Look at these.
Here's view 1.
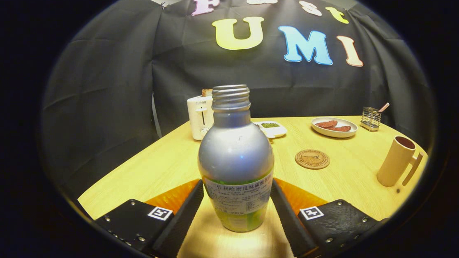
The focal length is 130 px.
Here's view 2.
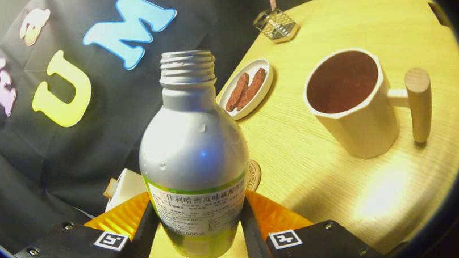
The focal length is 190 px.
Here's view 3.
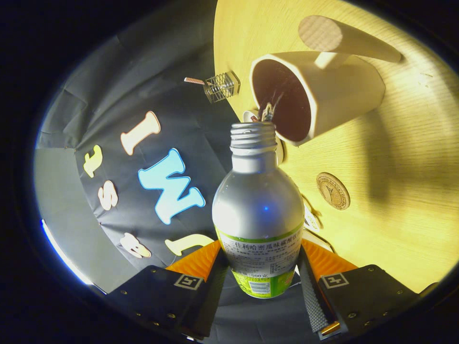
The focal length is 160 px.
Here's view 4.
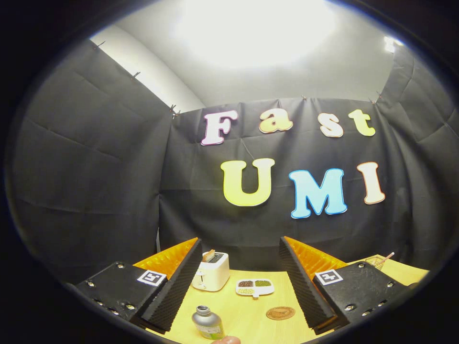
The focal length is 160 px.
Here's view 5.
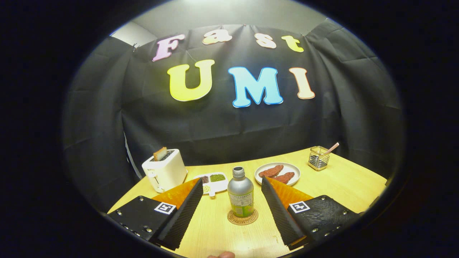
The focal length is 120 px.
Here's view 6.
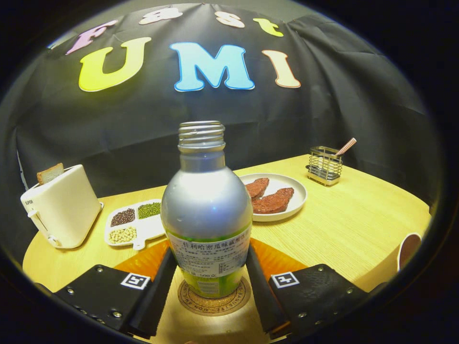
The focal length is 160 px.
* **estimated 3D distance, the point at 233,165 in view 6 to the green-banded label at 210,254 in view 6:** 53.8cm
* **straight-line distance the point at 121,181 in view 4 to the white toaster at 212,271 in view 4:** 72.7cm
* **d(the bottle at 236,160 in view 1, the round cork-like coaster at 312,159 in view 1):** 25.6cm
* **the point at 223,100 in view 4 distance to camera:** 222.3cm
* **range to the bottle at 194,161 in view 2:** 8.1cm
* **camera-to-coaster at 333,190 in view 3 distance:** 27.5cm
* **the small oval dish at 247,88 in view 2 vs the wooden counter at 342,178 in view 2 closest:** The wooden counter
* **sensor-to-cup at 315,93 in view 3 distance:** 6.3cm
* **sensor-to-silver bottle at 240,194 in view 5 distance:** 20.0cm
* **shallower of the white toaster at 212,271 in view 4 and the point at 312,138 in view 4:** The white toaster at 212,271 in view 4
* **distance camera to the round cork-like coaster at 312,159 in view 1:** 26.0cm
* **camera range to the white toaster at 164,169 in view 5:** 34.5cm
